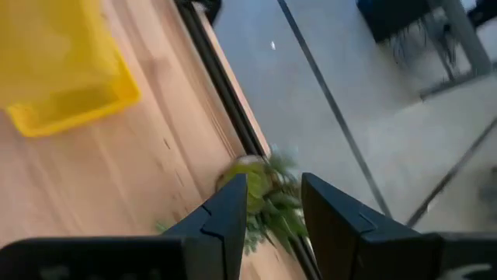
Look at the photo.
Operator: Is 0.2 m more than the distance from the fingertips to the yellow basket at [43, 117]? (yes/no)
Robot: no
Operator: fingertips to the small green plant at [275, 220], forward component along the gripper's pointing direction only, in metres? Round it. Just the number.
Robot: 0.15
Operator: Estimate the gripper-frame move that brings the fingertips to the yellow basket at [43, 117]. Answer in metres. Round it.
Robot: 0.26 to the left, 0.02 down and 0.19 forward
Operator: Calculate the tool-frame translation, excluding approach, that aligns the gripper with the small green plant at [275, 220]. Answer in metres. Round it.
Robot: 0.02 to the right and 0.14 down
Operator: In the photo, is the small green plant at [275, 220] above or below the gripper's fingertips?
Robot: below
